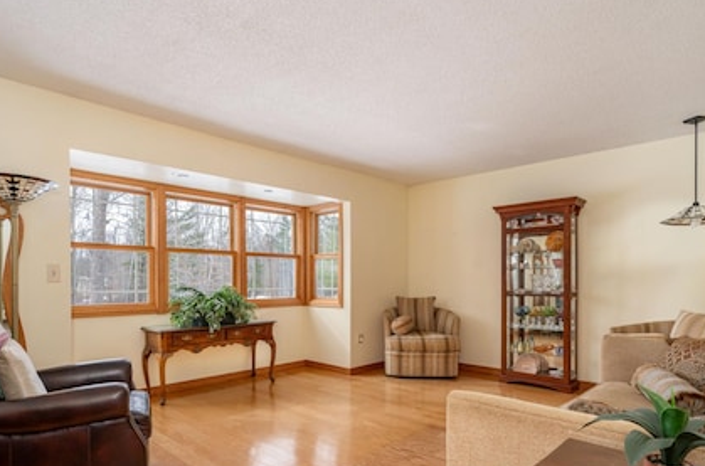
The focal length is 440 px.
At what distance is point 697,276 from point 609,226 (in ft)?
2.68

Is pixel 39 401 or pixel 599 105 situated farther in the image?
pixel 599 105

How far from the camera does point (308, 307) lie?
5.44 meters

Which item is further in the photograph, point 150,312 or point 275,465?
point 150,312

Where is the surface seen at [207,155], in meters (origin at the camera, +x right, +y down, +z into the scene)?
(-1.27, -0.65, 3.86)

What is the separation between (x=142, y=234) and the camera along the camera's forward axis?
13.4ft

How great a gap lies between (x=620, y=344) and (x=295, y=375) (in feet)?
10.3

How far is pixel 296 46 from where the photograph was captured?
249 centimetres

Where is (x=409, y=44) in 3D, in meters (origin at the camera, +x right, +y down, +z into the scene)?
(0.29, -0.98, 2.52)

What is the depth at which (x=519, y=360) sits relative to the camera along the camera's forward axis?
4.70m

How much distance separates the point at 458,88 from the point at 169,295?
3.11 meters

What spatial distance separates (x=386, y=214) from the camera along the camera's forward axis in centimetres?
569

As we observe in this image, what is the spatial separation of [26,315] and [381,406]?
109 inches

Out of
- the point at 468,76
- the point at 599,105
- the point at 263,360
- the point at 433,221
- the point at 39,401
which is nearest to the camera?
the point at 39,401

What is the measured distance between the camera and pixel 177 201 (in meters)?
4.36

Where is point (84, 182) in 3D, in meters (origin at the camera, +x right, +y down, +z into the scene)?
(-2.30, -0.42, 3.68)

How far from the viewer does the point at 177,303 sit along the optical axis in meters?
4.12

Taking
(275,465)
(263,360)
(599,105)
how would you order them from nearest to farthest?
(275,465), (599,105), (263,360)

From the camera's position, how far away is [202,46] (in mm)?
2450

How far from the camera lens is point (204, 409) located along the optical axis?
351 centimetres

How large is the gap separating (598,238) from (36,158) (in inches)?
192

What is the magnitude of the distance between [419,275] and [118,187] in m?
3.68

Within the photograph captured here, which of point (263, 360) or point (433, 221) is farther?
point (433, 221)
